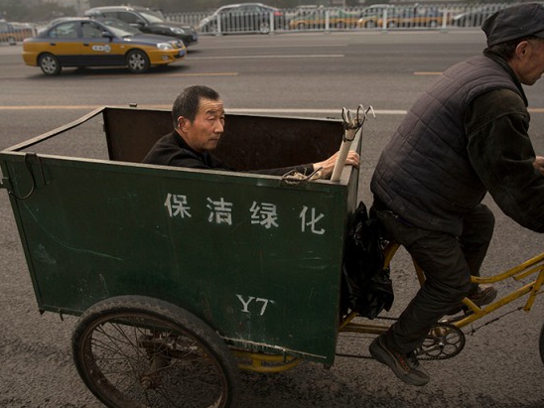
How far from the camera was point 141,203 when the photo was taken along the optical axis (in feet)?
6.56

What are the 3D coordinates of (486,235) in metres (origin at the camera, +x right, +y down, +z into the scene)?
(1.10, 0.16, 2.49)

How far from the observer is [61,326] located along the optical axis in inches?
127

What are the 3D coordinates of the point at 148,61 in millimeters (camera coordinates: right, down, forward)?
(-3079, -3564, 12277)

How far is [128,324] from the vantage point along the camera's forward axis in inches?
91.2

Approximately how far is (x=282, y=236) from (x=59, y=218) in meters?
1.01

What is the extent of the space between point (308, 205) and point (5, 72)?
14.4 m

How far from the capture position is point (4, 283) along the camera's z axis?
145 inches

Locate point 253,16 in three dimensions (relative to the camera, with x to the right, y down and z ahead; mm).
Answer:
(-843, -8644, 22566)

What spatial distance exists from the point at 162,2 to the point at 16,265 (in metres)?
41.8

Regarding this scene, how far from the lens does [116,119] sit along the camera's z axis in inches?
127

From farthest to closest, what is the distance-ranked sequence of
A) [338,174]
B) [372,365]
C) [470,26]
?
[470,26], [372,365], [338,174]

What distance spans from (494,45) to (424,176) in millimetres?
584

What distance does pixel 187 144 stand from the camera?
96.5 inches

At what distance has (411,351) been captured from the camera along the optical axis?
2.42m

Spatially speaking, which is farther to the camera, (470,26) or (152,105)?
(470,26)

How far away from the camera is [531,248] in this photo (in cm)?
388

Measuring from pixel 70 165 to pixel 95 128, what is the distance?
5.69 meters

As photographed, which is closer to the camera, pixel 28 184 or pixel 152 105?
pixel 28 184

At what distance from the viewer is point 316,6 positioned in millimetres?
36377

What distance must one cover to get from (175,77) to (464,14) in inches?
596

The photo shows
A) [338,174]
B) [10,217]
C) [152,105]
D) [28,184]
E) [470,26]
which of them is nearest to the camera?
[338,174]

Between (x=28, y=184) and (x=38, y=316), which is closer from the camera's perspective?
(x=28, y=184)
